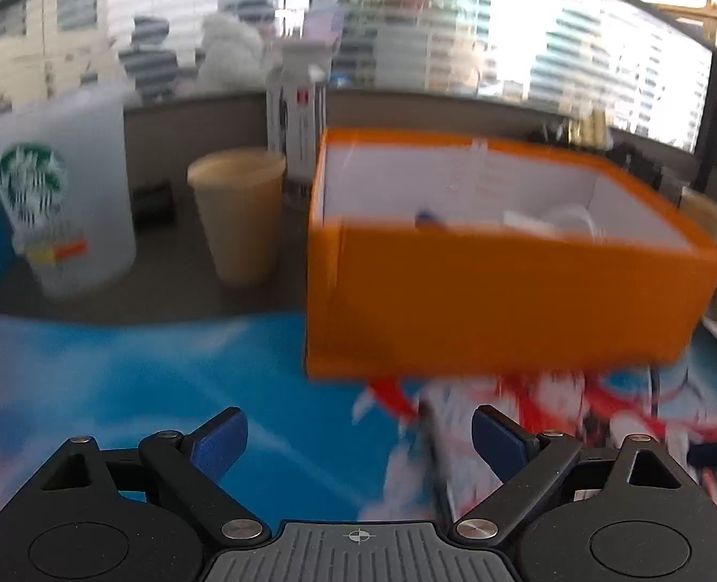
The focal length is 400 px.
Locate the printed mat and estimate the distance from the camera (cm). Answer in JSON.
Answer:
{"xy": [144, 374], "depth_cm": 22.8}

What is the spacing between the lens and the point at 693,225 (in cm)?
22.7

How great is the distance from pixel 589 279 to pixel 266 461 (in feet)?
0.64

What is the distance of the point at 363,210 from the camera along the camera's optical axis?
37.4 centimetres

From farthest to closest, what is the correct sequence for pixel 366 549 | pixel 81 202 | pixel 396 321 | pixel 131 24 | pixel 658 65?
1. pixel 658 65
2. pixel 131 24
3. pixel 81 202
4. pixel 396 321
5. pixel 366 549

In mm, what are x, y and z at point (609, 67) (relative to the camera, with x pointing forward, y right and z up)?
(419, 352, 324)

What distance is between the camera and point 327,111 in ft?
1.43

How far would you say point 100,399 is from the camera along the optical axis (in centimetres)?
20.7

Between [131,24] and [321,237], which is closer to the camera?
[321,237]

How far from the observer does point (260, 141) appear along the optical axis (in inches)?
17.34

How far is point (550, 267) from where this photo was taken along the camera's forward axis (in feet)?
0.60

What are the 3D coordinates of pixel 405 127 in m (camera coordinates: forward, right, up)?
(0.456, 0.056, 0.199)

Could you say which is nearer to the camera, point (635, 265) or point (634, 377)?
point (635, 265)

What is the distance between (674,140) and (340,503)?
72.2 centimetres

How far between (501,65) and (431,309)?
0.40 m

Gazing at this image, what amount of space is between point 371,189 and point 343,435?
0.23m

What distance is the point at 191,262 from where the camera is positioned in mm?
343

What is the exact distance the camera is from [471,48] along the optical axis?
40.9 centimetres
